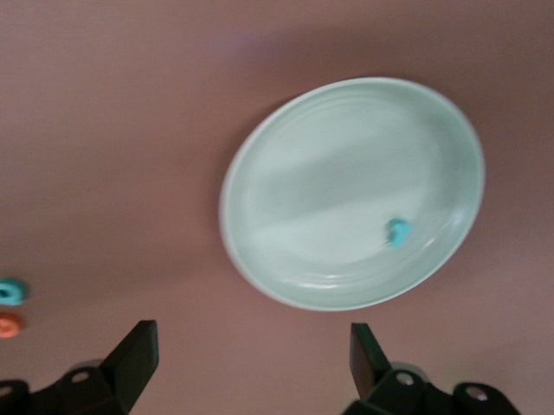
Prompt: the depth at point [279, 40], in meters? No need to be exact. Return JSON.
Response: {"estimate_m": 0.21}

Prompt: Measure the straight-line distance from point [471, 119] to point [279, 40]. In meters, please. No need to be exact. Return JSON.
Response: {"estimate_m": 0.15}

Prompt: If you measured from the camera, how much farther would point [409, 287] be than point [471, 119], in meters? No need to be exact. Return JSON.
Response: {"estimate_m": 0.04}

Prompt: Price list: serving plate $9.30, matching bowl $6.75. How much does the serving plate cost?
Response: The serving plate costs $9.30.

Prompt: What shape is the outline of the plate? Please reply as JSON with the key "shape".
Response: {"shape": "oval"}

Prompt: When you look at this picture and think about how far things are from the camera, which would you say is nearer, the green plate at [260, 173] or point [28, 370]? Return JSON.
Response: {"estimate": "green plate at [260, 173]"}

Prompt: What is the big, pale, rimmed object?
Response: It is a pale green plate.

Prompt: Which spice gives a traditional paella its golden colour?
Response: saffron

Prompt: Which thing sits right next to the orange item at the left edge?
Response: a blue item with a hole

